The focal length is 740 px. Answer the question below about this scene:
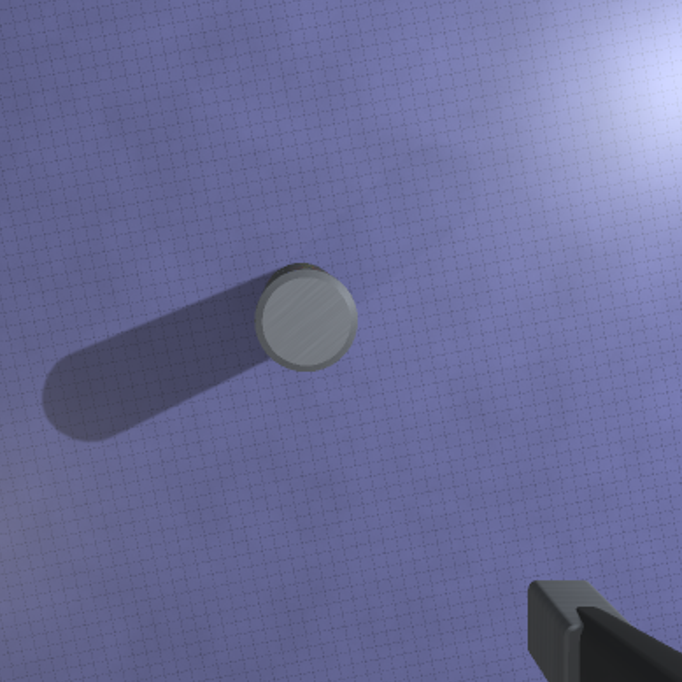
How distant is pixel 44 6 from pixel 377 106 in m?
0.23

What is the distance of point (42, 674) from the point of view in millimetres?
528

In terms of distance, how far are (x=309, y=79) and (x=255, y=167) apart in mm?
69

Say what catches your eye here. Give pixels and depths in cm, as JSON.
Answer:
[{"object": "can", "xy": [305, 318], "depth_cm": 37.4}]

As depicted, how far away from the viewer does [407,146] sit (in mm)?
498

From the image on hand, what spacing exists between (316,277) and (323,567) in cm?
25.0

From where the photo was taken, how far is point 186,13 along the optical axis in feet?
1.56

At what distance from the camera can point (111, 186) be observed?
487 mm

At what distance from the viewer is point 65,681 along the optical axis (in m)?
0.53

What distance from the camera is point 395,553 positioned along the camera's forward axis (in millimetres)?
535

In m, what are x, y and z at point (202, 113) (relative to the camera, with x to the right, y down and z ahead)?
(-0.093, -0.154, 0.485)

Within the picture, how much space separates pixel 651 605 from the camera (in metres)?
0.56

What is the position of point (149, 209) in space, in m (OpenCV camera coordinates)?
(-0.130, -0.089, 0.491)

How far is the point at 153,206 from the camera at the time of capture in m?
0.49

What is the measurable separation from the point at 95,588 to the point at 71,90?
343 millimetres
